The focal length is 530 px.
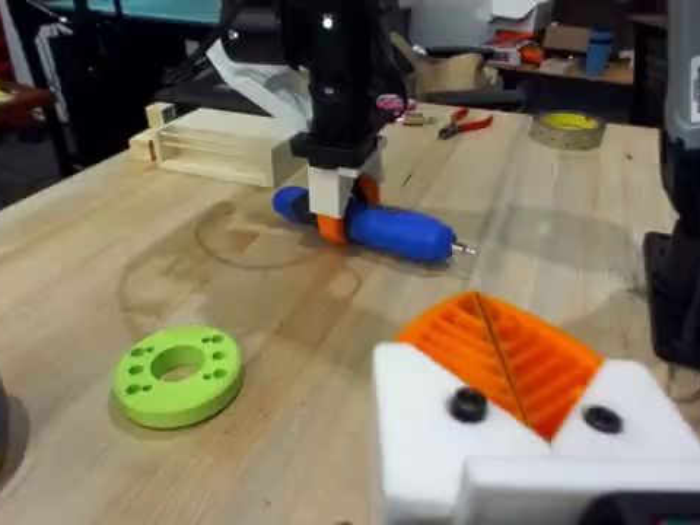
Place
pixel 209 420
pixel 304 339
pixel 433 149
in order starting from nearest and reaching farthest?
pixel 209 420 < pixel 304 339 < pixel 433 149

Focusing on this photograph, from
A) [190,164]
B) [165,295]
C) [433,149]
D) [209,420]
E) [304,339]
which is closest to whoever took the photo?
[209,420]

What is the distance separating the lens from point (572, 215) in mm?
605

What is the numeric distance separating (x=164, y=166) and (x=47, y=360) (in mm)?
382

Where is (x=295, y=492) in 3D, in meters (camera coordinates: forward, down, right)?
(0.314, 0.137, -0.032)

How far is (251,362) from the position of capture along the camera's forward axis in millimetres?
407

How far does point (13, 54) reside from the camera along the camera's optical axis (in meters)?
3.257

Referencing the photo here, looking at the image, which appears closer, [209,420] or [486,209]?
[209,420]

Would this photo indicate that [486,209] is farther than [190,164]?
No

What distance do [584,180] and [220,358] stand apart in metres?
0.524

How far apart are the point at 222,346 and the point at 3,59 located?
3.801 metres

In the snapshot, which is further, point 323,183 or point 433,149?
point 433,149

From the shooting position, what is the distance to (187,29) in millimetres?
1884

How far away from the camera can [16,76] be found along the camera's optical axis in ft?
10.864

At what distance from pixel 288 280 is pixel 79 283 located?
196 millimetres

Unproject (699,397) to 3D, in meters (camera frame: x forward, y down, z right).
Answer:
(0.376, 0.096, 0.248)

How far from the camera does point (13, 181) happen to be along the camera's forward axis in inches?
112.60

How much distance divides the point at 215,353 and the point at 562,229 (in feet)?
1.288

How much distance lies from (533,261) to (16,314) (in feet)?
1.563

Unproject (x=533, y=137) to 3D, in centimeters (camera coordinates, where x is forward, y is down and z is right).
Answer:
(81.2, -19.0, 27.9)

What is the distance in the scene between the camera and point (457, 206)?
625 millimetres

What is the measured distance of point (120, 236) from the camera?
0.572 metres

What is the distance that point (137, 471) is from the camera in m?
0.326
